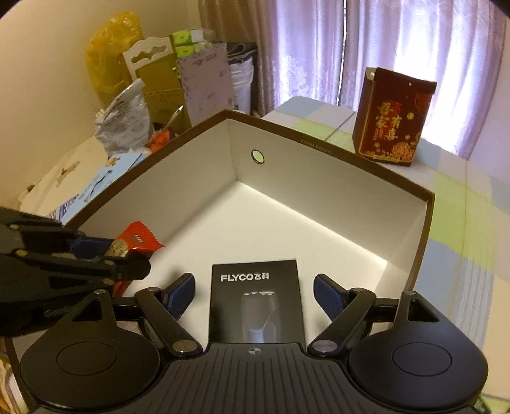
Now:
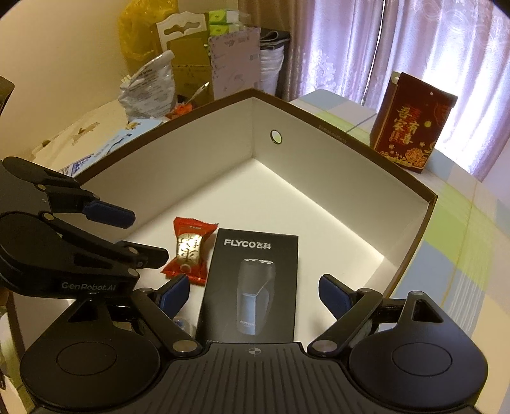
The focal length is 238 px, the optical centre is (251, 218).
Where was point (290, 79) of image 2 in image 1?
[263, 90]
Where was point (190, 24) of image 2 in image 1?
[156, 49]
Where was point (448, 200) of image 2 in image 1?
[442, 188]
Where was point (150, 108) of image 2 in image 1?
[128, 140]
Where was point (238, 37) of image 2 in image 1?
[205, 55]
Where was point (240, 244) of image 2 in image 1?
[237, 278]
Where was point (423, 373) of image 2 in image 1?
on the gripper
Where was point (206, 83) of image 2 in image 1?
[180, 107]
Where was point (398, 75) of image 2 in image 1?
[374, 70]
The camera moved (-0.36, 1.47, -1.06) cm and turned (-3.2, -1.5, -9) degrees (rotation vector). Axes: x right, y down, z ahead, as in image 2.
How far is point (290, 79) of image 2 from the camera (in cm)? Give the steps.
Same point in image 1: (263, 90)
Lens distortion: too large to triangulate
Depth by eye ≈ 116.7 cm
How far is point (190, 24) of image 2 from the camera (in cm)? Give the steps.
Same point in image 1: (156, 49)
Lens distortion: too large to triangulate
Depth by eye ≈ 88.0 cm
